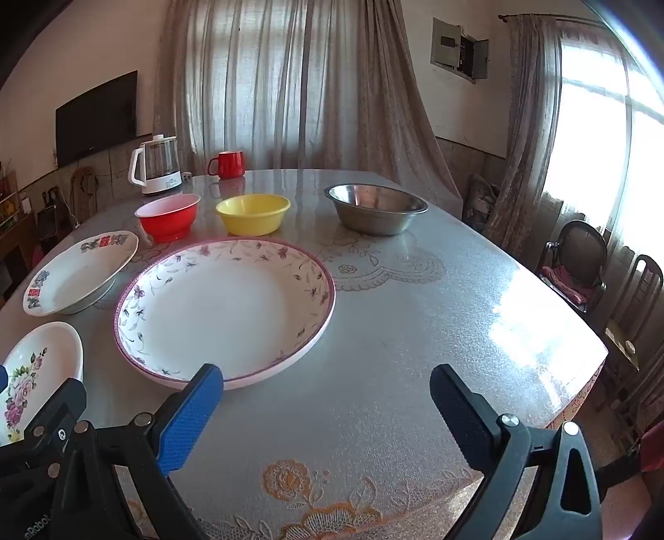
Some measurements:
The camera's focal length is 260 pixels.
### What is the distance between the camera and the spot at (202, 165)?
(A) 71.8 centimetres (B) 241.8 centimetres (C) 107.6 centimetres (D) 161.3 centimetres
D

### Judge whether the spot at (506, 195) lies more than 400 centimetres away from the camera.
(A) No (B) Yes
A

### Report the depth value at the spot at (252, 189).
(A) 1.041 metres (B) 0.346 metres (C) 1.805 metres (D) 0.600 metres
D

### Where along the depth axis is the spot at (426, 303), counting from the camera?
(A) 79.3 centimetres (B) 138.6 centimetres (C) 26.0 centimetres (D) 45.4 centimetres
C

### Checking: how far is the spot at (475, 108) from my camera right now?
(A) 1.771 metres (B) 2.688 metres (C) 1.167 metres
A

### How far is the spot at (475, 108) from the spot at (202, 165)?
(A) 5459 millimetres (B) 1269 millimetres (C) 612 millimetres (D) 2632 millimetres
D

